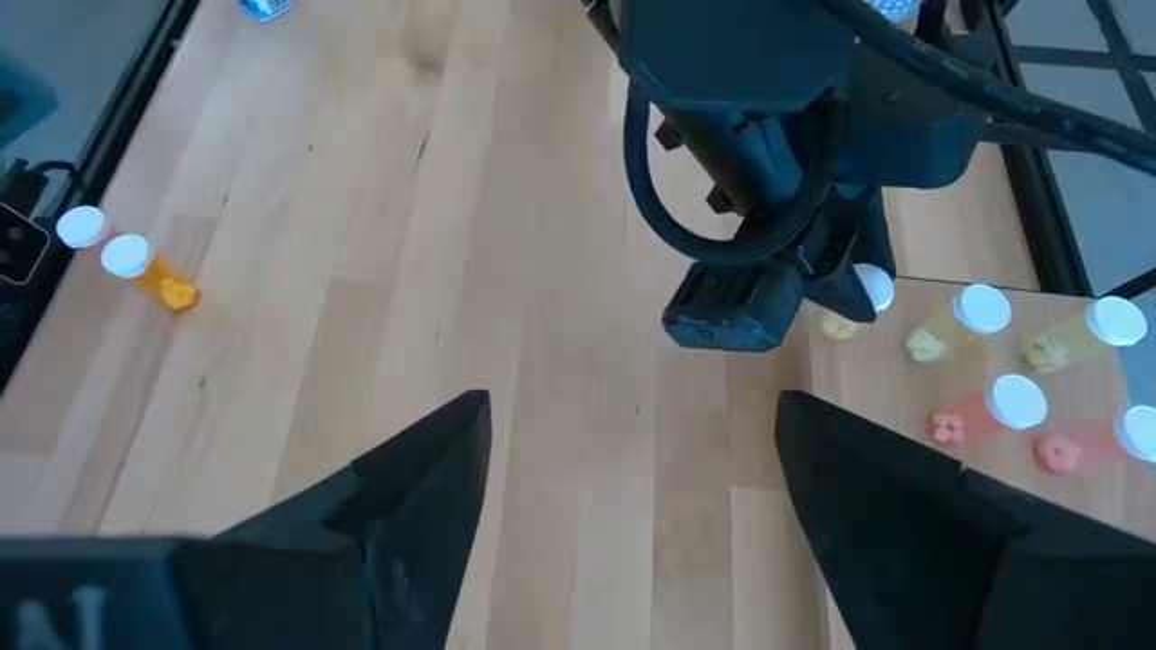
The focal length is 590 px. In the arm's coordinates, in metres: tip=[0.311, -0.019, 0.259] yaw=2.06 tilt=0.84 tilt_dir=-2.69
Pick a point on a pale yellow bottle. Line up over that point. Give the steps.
Pale yellow bottle: pixel (1106, 327)
Where the gripper would land: (576, 560)
Gap right in the image ≈ 0.278 m
Gap up in the image ≈ 0.105 m
Image right, in the arm's axes = (cos(yaw), sin(yaw)) = (cos(2.06), sin(2.06)) = (-0.470, 0.883)
Image up, in the arm's axes = (-sin(yaw), cos(yaw)) = (-0.883, -0.470)
Move = gap right × image right + gap up × image up = 0.278 × (-0.470, 0.883) + 0.105 × (-0.883, -0.470) = (-0.223, 0.196) m
Goal = tip + move = (0.311, -0.019) + (-0.223, 0.196) = (0.088, 0.177) m
Length of the move = √((-0.223)² + 0.196²) = 0.297 m
Already lined up (within 0.02 m)? 0.297 ≥ 0.02, so no
